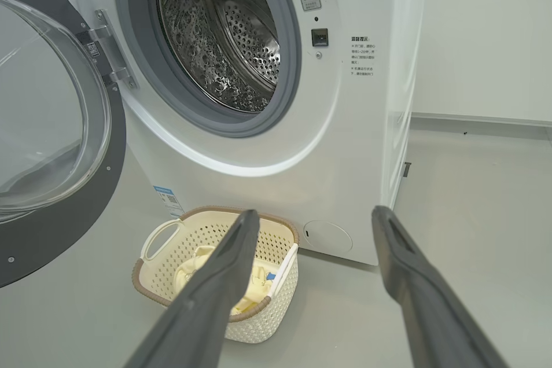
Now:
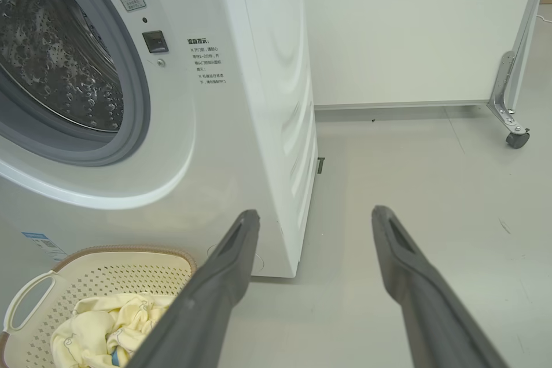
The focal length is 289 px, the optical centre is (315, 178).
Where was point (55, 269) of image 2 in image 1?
[182, 218]
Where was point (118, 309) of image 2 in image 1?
hidden
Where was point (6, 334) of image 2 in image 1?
[141, 260]
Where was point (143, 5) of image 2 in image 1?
[319, 6]
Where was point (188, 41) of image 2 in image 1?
[352, 38]
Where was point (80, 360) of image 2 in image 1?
hidden
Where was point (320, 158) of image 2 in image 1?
[407, 163]
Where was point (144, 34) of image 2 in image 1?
[313, 30]
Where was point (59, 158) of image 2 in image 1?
[205, 127]
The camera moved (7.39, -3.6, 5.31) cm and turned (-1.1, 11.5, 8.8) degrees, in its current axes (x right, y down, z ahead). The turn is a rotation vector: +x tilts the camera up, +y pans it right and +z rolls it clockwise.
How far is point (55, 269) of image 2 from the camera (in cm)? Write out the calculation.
Match in image 1: (182, 218)
Lens distortion: too large to triangulate
Depth ≈ 50.1 cm
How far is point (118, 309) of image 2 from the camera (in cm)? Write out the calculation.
Match in image 1: hidden, so can't triangulate
Depth ≈ 48.2 cm
